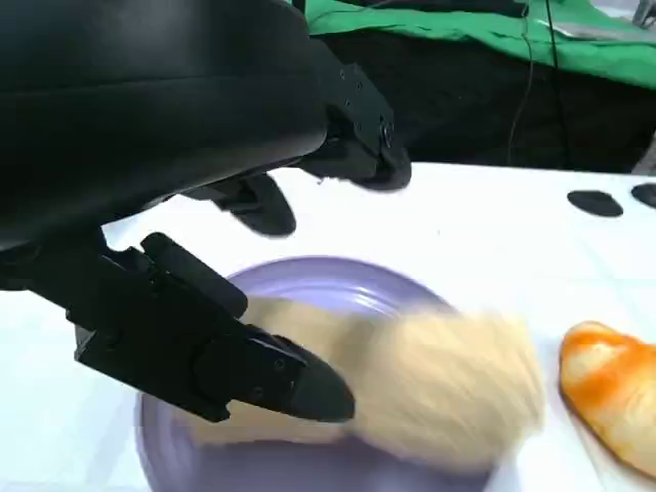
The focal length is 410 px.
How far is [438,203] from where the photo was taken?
0.431m

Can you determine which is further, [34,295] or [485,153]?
[485,153]

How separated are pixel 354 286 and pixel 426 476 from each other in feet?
0.452

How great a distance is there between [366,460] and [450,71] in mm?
694

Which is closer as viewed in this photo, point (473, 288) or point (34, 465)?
point (34, 465)

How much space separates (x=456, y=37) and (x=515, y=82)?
0.437 ft

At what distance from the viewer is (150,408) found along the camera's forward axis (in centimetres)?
20.8

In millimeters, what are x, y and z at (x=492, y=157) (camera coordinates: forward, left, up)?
(795, -314, 179)

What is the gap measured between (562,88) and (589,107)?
6.4 centimetres

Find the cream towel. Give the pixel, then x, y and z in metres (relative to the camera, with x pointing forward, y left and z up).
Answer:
(441, 384), at (0.171, -0.046, -0.058)

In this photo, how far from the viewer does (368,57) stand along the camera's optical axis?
727 millimetres

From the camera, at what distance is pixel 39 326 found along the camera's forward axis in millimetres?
277

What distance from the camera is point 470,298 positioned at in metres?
0.317

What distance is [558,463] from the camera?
21.6 cm

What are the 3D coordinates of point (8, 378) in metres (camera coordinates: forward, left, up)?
(0.243, 0.198, -0.080)

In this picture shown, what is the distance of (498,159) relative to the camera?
797 mm

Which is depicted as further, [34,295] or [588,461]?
[34,295]

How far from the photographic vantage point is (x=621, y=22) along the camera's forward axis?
3.018 feet
